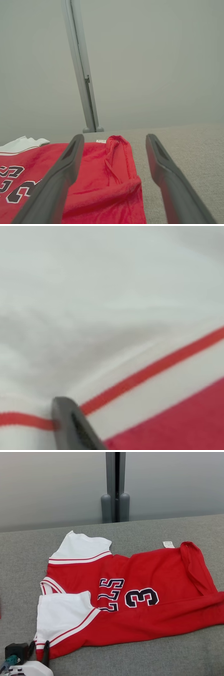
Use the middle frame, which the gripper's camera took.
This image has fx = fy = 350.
the garment at (195, 288) range from camera: 132 millimetres
camera depth of pixel (14, 348): 100 millimetres
camera-to-pixel (223, 403) distance: 109 millimetres
